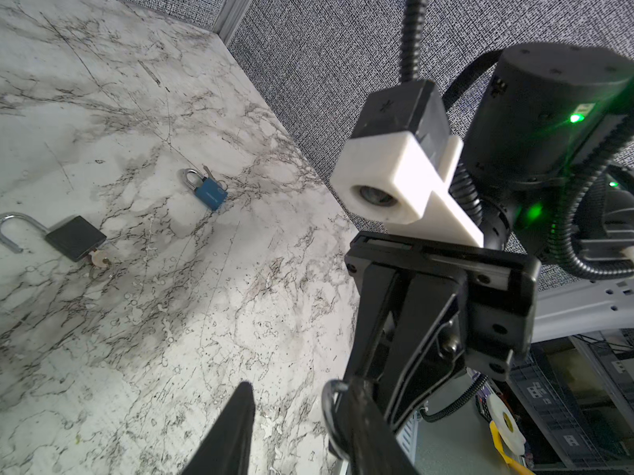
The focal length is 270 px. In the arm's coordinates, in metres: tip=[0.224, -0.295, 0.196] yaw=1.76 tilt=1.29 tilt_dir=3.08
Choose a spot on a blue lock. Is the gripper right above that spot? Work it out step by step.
Blue lock: at (212, 190)
Where the gripper would land: (296, 397)
Error right in the image ≈ -0.005 m
Error up in the image ≈ 0.272 m
Image right, in the arm's axes = (cos(yaw), sin(yaw)) = (cos(1.76), sin(1.76)) = (-0.188, 0.982)
Image up, in the arm's axes = (-sin(yaw), cos(yaw)) = (-0.982, -0.188)
Move = error right × image right + error up × image up = -0.005 × (-0.188, 0.982) + 0.272 × (-0.982, -0.188) = (-0.266, -0.056) m
Goal = tip + move = (0.224, -0.295) + (-0.266, -0.056) = (-0.042, -0.351) m
Length of the move = √((-0.266)² + (-0.056)²) = 0.272 m
Lined up (within 0.02 m)? 0.272 ≥ 0.02, so no
